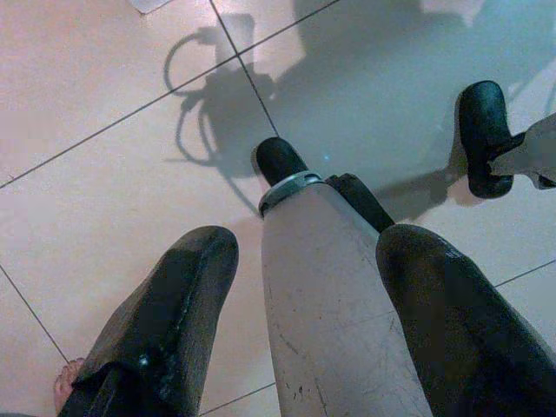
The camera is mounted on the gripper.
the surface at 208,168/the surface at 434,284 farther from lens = the surface at 208,168
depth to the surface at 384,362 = 10.4 cm
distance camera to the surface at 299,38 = 55.3 cm
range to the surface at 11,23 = 54.9 cm
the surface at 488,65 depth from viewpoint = 56.5 cm
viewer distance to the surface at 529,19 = 54.7 cm
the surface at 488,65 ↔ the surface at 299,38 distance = 31.0 cm
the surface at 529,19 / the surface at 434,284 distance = 66.9 cm
